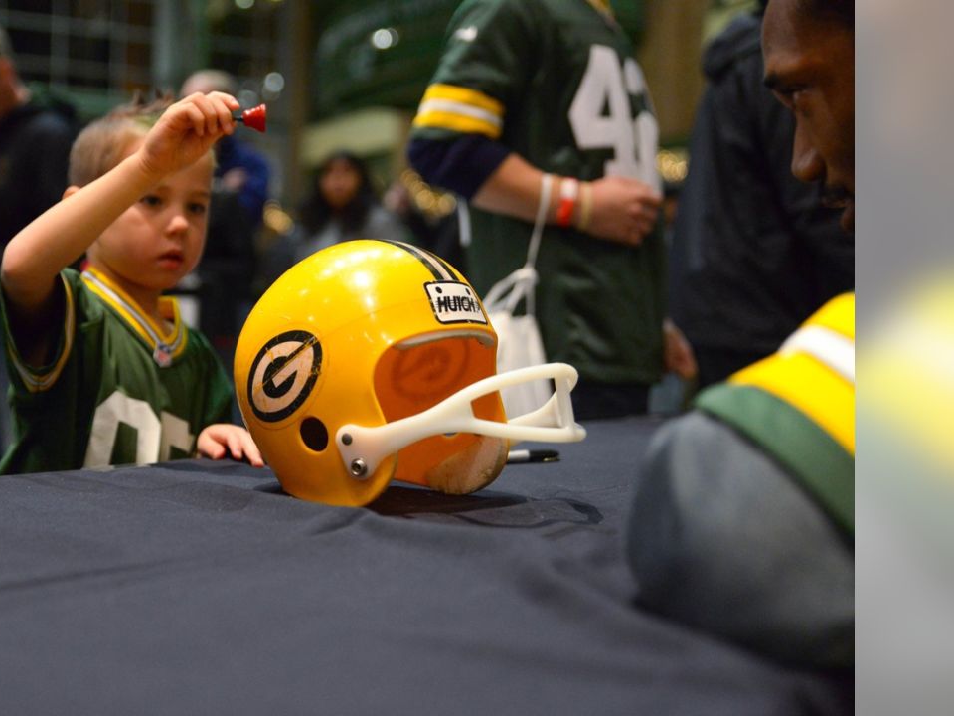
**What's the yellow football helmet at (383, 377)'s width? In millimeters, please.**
251 millimeters.

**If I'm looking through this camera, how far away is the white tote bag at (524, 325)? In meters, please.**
2.157 meters.

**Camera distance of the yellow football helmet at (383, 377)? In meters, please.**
1.587 meters.

